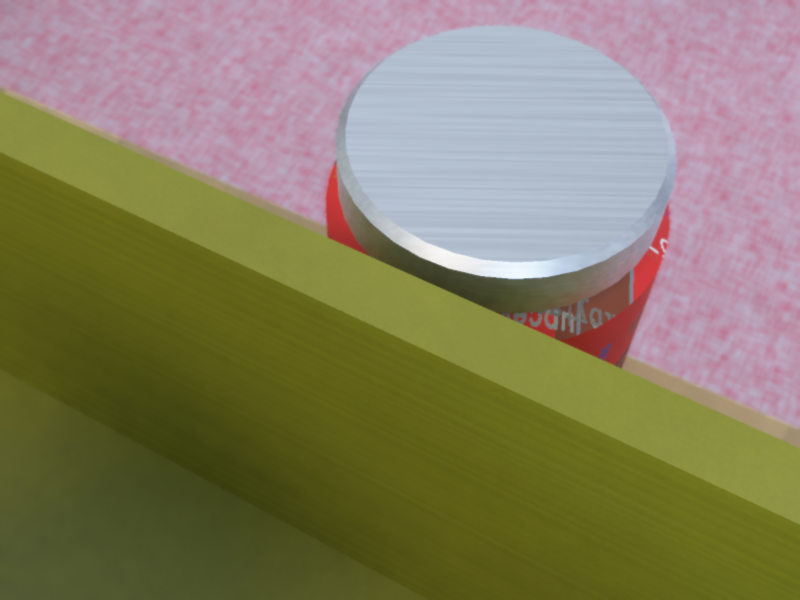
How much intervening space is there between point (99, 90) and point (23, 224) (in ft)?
4.710

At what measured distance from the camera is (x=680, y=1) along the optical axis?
168.6 cm

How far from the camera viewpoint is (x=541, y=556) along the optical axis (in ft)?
0.659

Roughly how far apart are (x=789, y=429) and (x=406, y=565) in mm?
121

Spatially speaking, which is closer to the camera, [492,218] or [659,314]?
[492,218]

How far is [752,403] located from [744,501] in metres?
1.177

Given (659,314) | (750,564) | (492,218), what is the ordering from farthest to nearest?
(659,314) > (492,218) > (750,564)

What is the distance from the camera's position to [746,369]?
4.212 feet

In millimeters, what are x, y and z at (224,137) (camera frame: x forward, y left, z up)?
(1501, 260, 241)

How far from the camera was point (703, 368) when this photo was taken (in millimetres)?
1284

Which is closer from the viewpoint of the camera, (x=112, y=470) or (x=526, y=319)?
(x=526, y=319)

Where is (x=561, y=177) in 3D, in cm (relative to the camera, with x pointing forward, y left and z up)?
(18.8, -3.0, 2.3)

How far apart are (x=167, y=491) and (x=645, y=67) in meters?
1.458

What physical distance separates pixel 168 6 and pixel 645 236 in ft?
5.284

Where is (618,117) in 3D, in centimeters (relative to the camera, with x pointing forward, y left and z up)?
(19.7, -4.2, 3.5)

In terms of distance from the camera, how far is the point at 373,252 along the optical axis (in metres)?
0.190

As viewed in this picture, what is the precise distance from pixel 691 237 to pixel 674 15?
466 mm

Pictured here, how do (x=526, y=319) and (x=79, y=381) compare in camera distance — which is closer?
(x=526, y=319)

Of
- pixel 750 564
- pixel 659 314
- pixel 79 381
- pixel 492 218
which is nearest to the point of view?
pixel 750 564

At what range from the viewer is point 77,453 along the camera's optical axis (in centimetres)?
27.9

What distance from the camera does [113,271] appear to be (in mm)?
200

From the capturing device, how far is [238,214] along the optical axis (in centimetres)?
17.7

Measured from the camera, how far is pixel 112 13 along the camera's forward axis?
1654mm
